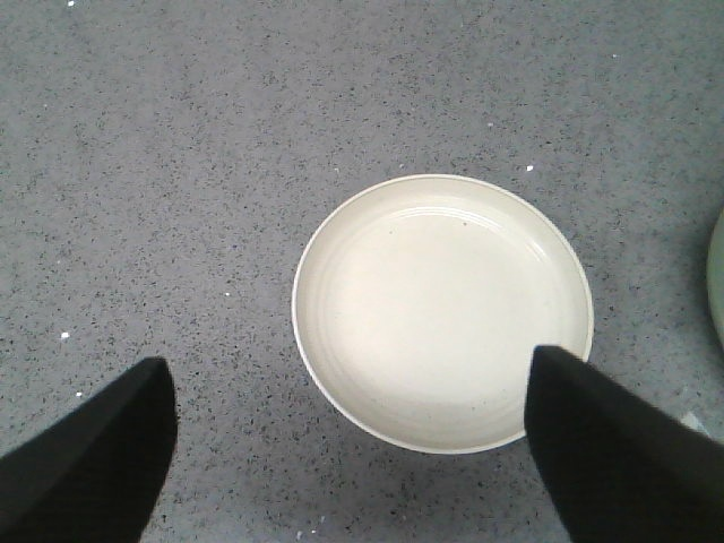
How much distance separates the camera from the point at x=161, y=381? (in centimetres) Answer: It's roughly 11 centimetres from the lens.
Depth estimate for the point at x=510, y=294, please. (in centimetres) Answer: The point at x=510, y=294 sits about 38 centimetres away.
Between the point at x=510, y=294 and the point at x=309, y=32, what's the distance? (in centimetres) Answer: ~31 centimetres
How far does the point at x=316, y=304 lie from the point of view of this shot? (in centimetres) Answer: 38 centimetres or so.
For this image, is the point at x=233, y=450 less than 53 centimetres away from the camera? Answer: yes
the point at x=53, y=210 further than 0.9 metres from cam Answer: no
